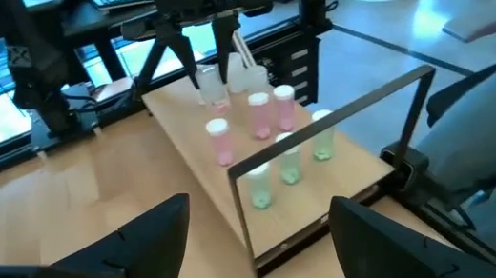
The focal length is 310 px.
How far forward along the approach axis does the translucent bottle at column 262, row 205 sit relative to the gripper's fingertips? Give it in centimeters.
about 21.6 cm

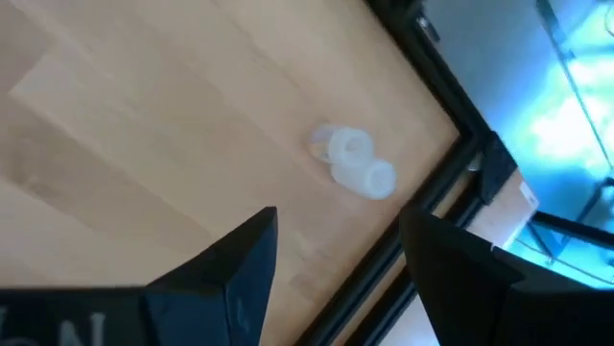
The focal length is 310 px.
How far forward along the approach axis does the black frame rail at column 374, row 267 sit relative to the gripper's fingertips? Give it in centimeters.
about 16.9 cm

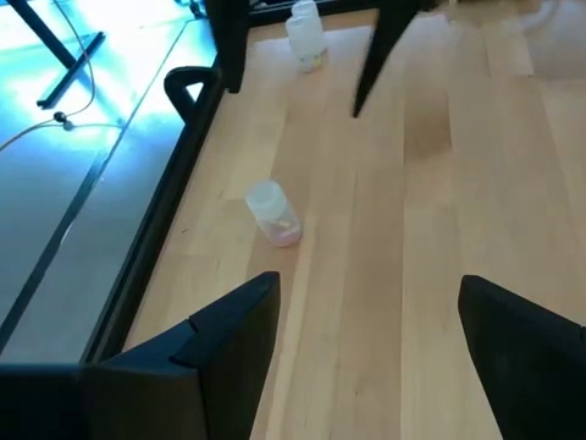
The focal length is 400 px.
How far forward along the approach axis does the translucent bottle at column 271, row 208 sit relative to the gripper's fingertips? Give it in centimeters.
about 21.7 cm

